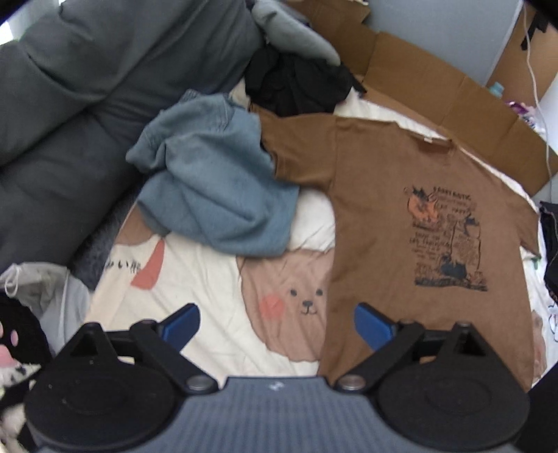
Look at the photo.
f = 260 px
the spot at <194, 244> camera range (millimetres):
387
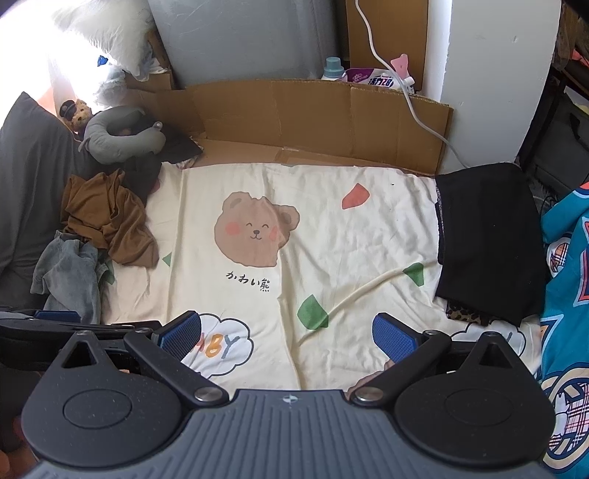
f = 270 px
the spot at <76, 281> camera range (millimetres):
512
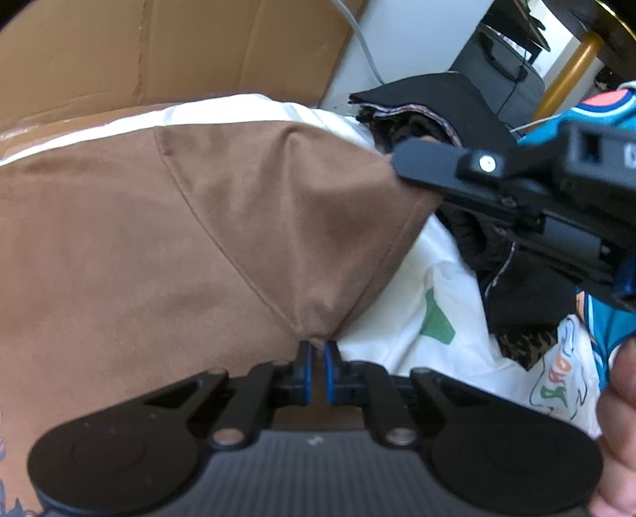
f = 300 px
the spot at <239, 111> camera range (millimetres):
231
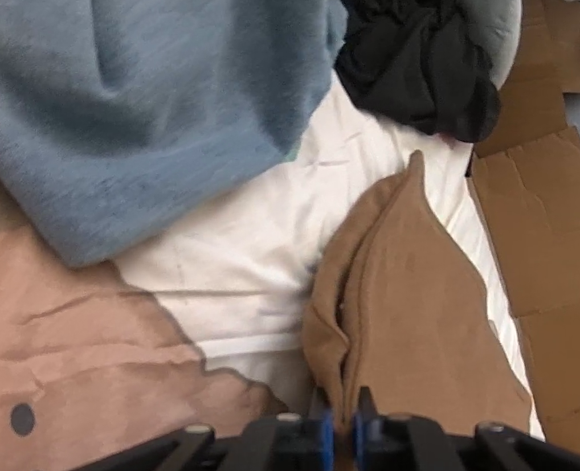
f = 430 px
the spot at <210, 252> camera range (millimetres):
193
